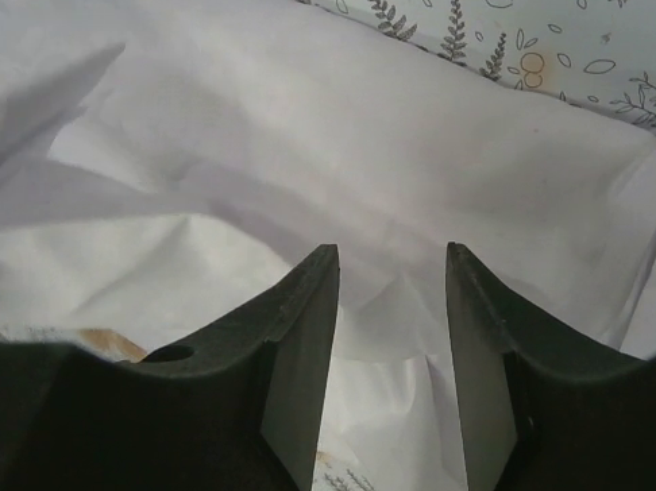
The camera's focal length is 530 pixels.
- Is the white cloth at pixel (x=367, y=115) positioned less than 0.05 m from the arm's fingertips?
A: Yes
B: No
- B
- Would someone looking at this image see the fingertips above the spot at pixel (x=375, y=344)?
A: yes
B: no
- A
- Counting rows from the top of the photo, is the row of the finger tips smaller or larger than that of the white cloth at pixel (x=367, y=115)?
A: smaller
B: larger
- B
